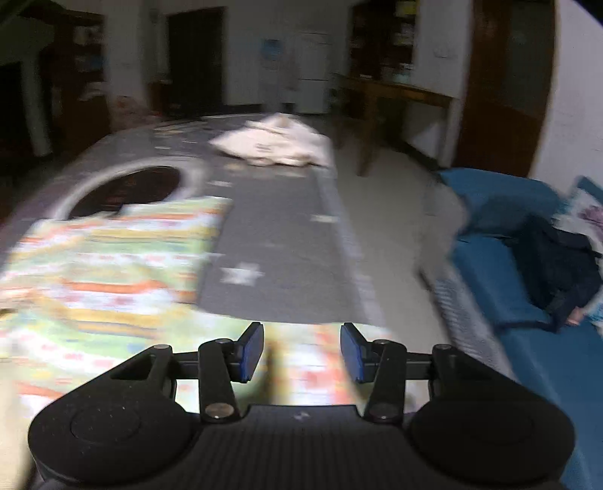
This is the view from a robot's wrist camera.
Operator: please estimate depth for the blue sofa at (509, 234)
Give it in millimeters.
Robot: It's roughly 848mm from the lens.
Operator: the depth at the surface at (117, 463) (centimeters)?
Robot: Depth: 3.2cm.
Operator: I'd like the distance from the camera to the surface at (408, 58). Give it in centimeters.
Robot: Depth: 230.7cm.
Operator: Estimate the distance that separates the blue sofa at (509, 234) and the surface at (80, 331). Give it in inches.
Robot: ~47.1in
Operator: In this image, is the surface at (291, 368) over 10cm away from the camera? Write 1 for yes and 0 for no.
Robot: 1
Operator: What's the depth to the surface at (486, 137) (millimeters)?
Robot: The surface at (486, 137) sits about 1734mm away.
